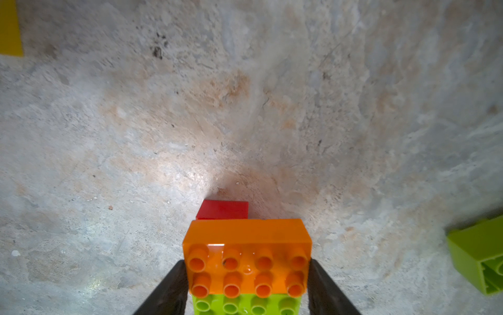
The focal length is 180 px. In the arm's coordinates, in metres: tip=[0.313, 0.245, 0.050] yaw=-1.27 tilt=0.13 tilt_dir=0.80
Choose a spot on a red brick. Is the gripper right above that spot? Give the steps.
Red brick: at (223, 209)
Spot straight below the gripper: (244, 267)
Offset right in the image ~ -0.018 m
Offset up in the image ~ 0.014 m
Image right, in the arm's axes = (cos(yaw), sin(yaw)) = (cos(-1.27), sin(-1.27)) = (0.296, -0.955)
Image up, in the arm's axes = (-sin(yaw), cos(yaw)) = (0.955, 0.296)
Move = offset right * image right + offset up * image up = -0.018 * (0.296, -0.955) + 0.014 * (0.955, 0.296) = (0.008, 0.021) m
New position = tip + move = (0.313, 0.245) + (0.008, 0.021) = (0.321, 0.266) m
Length of the move = sqrt(0.008**2 + 0.021**2) = 0.022 m
Lined up (within 0.02 m)? 0.022 >= 0.02, so no
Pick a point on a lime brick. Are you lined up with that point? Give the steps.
Lime brick: at (244, 305)
Spot straight below the gripper: (244, 267)
Offset right in the image ~ 0.000 m
Offset up in the image ~ -0.016 m
Image right, in the arm's axes = (cos(yaw), sin(yaw)) = (cos(-1.27), sin(-1.27)) = (0.296, -0.955)
Image up, in the arm's axes = (-sin(yaw), cos(yaw)) = (0.955, 0.296)
Move = offset right * image right + offset up * image up = 0.000 * (0.296, -0.955) + (-0.016) * (0.955, 0.296) = (-0.015, -0.005) m
New position = tip + move = (0.313, 0.245) + (-0.015, -0.005) = (0.298, 0.240) m
Length of the move = sqrt((-0.015)**2 + (-0.005)**2) = 0.016 m
Lined up (within 0.02 m)? 0.016 < 0.02, so yes
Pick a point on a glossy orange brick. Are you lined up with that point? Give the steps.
Glossy orange brick: at (244, 235)
Spot straight below the gripper: (244, 267)
Offset right in the image ~ -0.001 m
Offset up in the image ~ 0.020 m
Image right, in the arm's axes = (cos(yaw), sin(yaw)) = (cos(-1.27), sin(-1.27)) = (0.296, -0.955)
Image up, in the arm's axes = (-sin(yaw), cos(yaw)) = (0.955, 0.296)
Move = offset right * image right + offset up * image up = -0.001 * (0.296, -0.955) + 0.020 * (0.955, 0.296) = (0.019, 0.007) m
New position = tip + move = (0.313, 0.245) + (0.019, 0.007) = (0.332, 0.252) m
Length of the move = sqrt(0.019**2 + 0.007**2) = 0.02025 m
Lined up (within 0.02 m)? 0.02025 >= 0.02, so no
